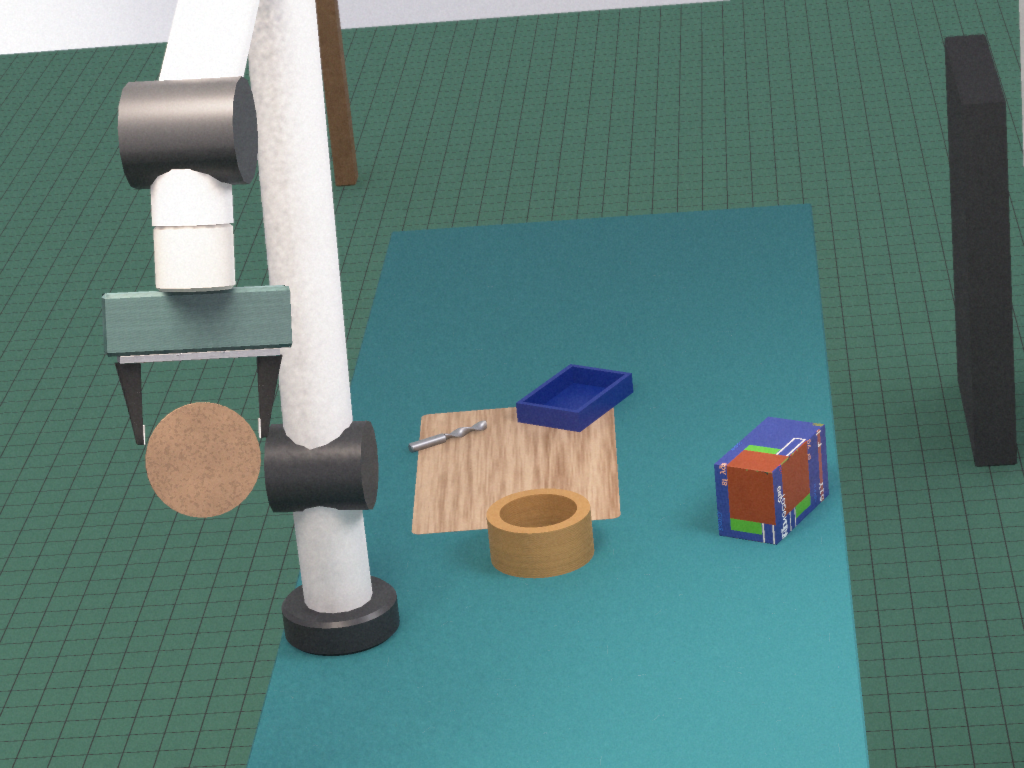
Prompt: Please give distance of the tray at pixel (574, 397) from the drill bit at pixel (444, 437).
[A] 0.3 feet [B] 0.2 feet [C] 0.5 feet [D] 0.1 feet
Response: [C]

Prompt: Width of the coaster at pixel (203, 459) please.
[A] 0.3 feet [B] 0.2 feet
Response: [A]

